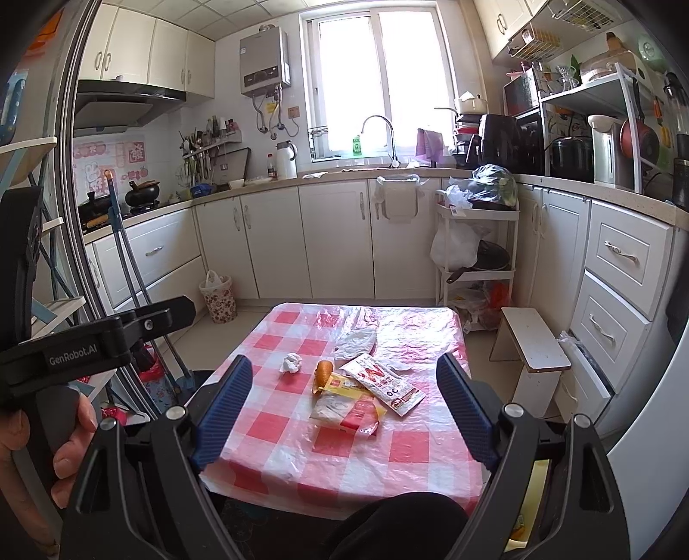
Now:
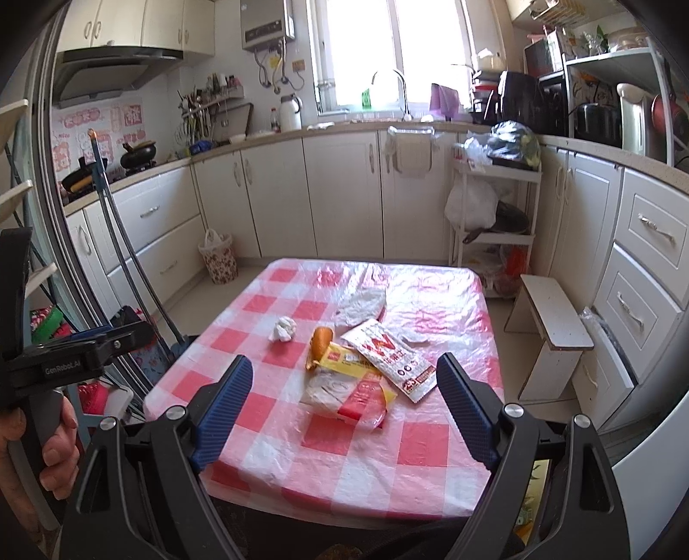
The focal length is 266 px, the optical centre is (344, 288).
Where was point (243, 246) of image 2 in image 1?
[242, 288]
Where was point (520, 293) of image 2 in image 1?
[501, 324]
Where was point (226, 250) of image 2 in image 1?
[226, 292]
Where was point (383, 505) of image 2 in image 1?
[379, 492]
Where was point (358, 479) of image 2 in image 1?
[358, 474]
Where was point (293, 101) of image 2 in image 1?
[289, 148]
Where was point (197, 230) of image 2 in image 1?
[198, 270]
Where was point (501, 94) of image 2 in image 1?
[481, 136]
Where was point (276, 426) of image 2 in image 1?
[290, 438]
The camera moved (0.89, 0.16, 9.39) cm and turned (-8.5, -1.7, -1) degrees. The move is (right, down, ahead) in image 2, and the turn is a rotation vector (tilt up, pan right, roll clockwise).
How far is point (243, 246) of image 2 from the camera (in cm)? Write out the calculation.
Match in image 1: (242, 288)
Lens distortion: small
Without the rotation = (242, 288) rotated by (8.5, 1.7, 1) degrees = (250, 247)
Parallax in x = 250 - 243 = 7 px, too small to triangulate
Depth by eye: about 153.8 cm
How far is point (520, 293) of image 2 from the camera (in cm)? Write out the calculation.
Match in image 1: (501, 324)
Lens distortion: too large to triangulate
Depth by eye: about 79.4 cm
